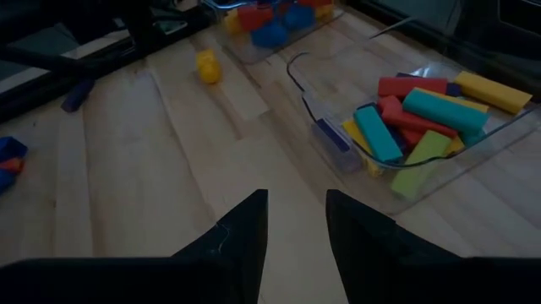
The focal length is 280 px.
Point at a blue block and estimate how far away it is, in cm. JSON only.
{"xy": [385, 150], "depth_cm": 27.8}
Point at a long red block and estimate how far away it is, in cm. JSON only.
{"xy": [395, 85], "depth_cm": 33.9}
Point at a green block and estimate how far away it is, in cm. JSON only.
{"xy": [431, 148], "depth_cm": 27.5}
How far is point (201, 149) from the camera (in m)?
0.376
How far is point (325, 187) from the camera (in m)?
0.305
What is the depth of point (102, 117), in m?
0.466
